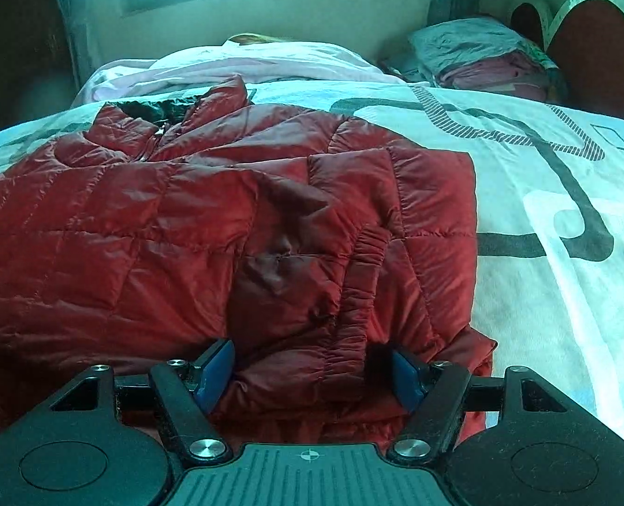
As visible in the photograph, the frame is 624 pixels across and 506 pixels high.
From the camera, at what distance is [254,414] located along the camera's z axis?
123 mm

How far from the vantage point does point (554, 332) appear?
0.151 metres

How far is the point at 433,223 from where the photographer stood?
0.561ft

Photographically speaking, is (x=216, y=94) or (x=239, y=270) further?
(x=216, y=94)

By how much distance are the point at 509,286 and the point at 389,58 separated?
147.6 centimetres

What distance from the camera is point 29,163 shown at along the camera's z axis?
0.821 ft

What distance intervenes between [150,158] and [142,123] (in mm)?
81

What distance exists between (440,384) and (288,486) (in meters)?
0.050

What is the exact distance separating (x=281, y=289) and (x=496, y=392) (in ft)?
0.302

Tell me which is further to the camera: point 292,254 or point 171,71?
point 171,71

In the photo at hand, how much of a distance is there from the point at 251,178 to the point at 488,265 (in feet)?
0.468

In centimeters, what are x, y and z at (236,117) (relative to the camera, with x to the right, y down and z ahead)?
(-6.3, -11.4, 27.2)

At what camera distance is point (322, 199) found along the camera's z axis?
0.539ft

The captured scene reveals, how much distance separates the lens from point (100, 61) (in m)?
1.262

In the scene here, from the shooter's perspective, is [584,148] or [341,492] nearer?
[341,492]

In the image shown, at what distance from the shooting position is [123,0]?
3.749 feet

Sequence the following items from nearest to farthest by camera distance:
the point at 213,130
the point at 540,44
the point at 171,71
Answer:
the point at 213,130 → the point at 171,71 → the point at 540,44

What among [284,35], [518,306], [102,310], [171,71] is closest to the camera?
[102,310]

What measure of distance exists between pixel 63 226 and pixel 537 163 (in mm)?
374

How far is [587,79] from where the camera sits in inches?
32.08

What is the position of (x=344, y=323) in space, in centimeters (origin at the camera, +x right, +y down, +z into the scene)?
(1.3, 2.8, 13.6)

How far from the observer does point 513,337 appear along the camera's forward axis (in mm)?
152

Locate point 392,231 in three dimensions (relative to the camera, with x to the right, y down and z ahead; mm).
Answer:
(39, -10, 164)
